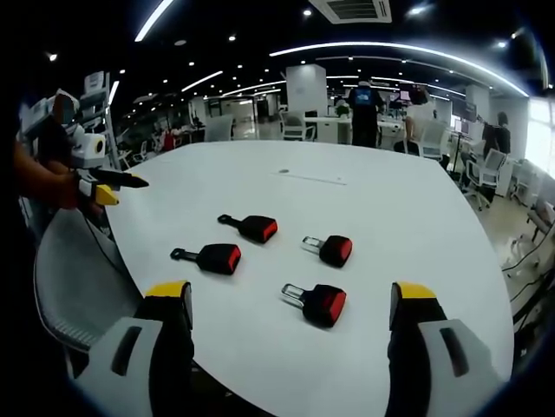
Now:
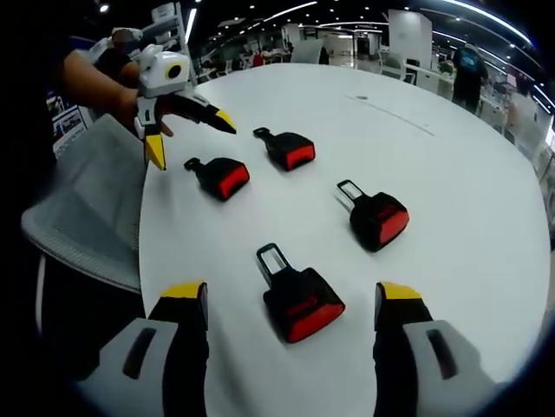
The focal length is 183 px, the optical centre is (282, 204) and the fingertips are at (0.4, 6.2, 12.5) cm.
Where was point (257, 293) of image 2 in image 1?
[295, 315]
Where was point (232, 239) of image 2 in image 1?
[255, 295]
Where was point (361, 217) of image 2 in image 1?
[327, 252]
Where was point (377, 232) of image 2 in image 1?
[339, 255]
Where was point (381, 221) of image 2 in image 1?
[339, 249]
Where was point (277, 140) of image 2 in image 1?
[245, 223]
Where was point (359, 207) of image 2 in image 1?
[323, 247]
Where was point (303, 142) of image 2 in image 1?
[268, 220]
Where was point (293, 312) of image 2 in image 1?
[325, 304]
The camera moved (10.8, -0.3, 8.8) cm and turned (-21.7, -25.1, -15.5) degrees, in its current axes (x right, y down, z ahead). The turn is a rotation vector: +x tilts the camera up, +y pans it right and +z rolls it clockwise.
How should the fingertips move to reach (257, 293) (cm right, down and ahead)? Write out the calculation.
In image 1: (295, 315)
Lens distortion: large, but it has little effect on this depth
Corrected for the turn = (295, 315) rotated by (21.7, 25.1, 15.5) degrees = (354, 251)
Parallax in x = 354 - 257 = 97 px
Pixels from centre = 354 - 282 = 72 px
Depth = (focal length * move right - pixels from centre * move ahead) / parallax = (183 * 10.8 - 72 * 8.8) / 97 = (1976.4 - 633.6) / 97 = 1342.8 / 97 = 13.8 cm
Right of the camera ≈ -2.1 cm
Down from the camera ≈ 7.3 cm
From the fingertips = (right, down, depth) - fingertips = (-2.1, 7.3, 13.8) - (0.4, 6.2, 12.5) = (-2.5, 1.1, 1.3) cm
Between the fingers? maybe
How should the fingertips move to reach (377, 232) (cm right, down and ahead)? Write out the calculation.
In image 1: (339, 255)
Lens distortion: too large to triangulate
Depth by eye ≈ 14.2 cm
Right of the camera ≈ 8.2 cm
Down from the camera ≈ 2.4 cm
From the fingertips = (right, down, depth) - fingertips = (8.2, 2.4, 14.2) - (0.4, 6.2, 12.5) = (7.8, -3.8, 1.7) cm
Between the fingers? no
